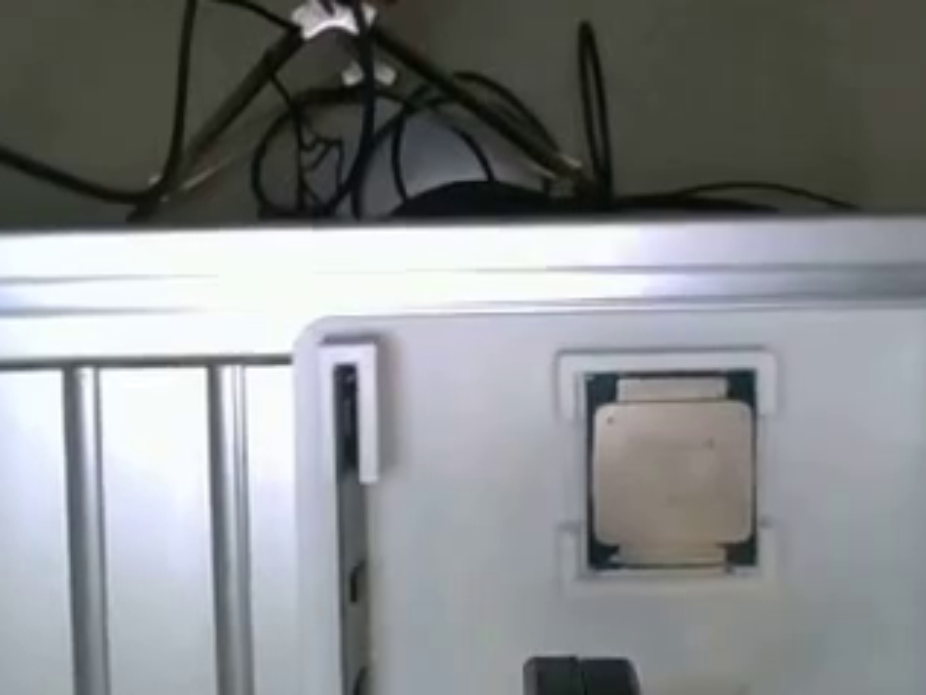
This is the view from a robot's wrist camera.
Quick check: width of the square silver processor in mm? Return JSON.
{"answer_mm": 42}
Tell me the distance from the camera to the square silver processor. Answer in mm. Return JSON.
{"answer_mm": 299}
